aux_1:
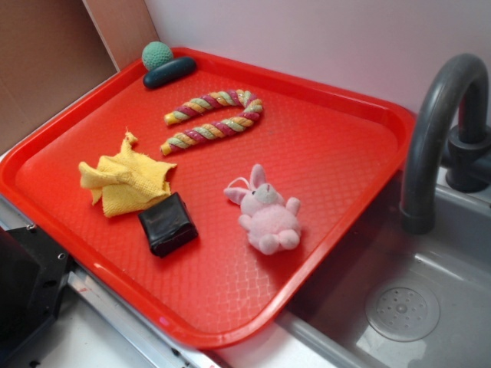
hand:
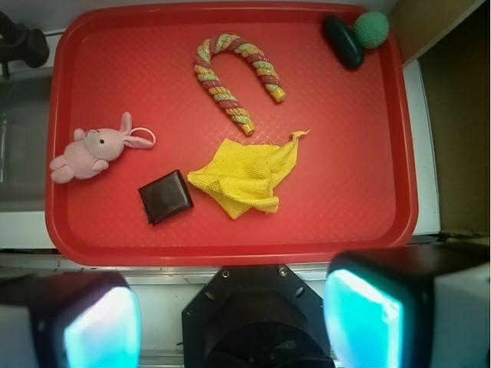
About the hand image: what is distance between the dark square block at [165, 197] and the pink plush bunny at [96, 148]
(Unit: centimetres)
8.5 cm
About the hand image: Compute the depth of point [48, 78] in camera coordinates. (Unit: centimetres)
28.9 cm
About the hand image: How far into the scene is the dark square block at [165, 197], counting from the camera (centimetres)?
25.5 cm
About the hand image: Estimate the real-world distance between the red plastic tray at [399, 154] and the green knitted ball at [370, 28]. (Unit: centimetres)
14.8 cm
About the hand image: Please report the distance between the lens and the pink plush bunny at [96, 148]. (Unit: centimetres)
24.7 cm
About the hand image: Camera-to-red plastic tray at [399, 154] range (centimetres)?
27.9 cm
